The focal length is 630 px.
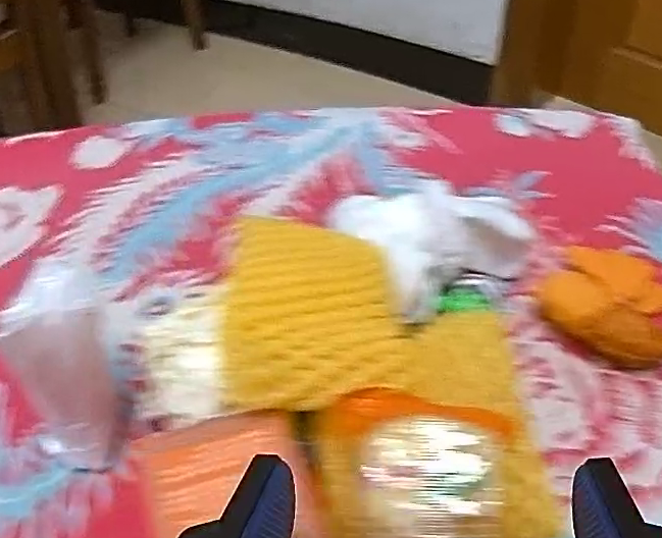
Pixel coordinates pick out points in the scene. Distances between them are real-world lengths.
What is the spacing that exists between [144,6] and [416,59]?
1049 mm

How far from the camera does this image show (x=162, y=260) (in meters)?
0.297

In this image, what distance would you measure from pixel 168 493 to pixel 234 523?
76mm

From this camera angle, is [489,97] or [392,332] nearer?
[392,332]

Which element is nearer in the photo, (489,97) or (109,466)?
(109,466)

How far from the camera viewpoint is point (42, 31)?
1218 millimetres

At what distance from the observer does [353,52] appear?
1660 millimetres

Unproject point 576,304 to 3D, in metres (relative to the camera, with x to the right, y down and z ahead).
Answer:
(0.098, 0.014, 0.239)

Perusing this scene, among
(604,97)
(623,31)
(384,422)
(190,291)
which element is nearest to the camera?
(384,422)

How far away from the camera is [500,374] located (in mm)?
182

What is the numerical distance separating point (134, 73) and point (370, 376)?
1787mm

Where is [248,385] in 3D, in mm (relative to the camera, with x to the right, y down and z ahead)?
(-24, 32, 175)

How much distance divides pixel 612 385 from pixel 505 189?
0.139 meters

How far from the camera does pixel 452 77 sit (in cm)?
152.6

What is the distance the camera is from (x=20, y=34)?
1.017m

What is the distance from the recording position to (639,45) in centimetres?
136.2

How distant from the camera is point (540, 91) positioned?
1.472m

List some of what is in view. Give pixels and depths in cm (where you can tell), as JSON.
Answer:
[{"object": "orange peel", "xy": [612, 313], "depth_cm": 23.0}, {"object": "orange box", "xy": [219, 486]}, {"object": "clear bag", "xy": [61, 364]}]
